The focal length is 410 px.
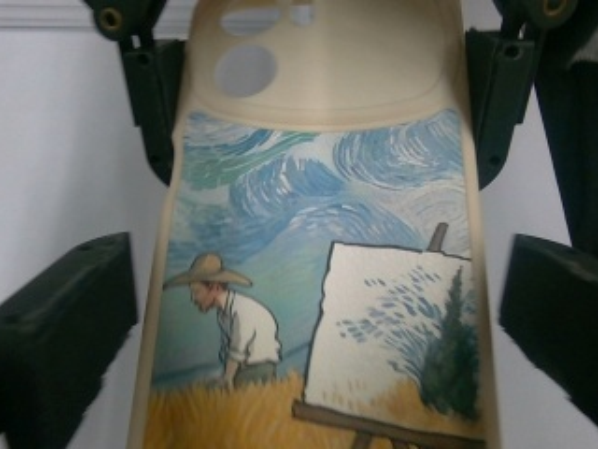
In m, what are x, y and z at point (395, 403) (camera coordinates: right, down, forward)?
(0.018, 0.034, 0.078)

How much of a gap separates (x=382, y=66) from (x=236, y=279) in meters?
0.063

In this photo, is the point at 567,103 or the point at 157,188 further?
the point at 567,103

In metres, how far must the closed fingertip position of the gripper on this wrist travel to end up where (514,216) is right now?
0.149

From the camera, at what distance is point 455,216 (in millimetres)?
89

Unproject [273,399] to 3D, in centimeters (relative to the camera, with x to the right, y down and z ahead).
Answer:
(-0.5, 3.3, 7.7)

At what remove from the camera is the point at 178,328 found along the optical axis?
80 millimetres

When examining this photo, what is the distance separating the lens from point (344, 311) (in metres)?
0.082

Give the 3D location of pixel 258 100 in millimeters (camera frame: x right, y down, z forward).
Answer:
(-10, -30, 97)

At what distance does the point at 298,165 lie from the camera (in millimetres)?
90

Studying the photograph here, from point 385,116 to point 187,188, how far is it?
4.8cm

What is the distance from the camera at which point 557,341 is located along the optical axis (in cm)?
7.1

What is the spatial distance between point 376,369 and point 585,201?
0.220 meters

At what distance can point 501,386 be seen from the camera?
0.191m

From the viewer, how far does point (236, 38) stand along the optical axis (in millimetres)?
102

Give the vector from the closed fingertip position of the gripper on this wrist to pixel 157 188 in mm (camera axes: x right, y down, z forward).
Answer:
(-80, -27, 98)

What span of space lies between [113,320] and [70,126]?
18.7 cm

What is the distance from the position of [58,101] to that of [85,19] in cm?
5.8

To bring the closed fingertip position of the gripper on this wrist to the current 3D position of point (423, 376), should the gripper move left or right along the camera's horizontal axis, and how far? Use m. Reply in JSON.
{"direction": "right", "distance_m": 0.019}

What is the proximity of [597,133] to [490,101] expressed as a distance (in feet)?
0.635

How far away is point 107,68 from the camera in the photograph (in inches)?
9.16

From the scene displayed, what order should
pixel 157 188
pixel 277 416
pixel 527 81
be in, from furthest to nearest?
1. pixel 157 188
2. pixel 527 81
3. pixel 277 416

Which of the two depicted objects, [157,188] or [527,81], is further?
[157,188]

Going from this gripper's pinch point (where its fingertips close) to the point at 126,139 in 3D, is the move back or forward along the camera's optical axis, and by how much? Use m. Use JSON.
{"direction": "forward", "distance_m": 0.106}

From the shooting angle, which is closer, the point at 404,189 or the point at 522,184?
the point at 404,189

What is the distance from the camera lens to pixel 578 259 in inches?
2.88

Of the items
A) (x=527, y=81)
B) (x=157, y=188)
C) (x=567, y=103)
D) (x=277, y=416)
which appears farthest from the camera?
(x=567, y=103)
